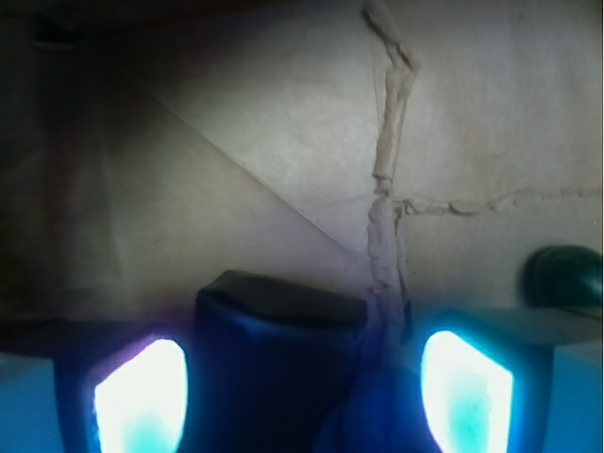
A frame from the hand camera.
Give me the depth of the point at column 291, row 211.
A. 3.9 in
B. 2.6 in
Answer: A
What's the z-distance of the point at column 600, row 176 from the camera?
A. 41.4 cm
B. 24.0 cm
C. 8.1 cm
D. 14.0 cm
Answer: C
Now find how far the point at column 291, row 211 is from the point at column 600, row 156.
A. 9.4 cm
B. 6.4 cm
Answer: A
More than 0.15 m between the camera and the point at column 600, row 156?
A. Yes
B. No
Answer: B
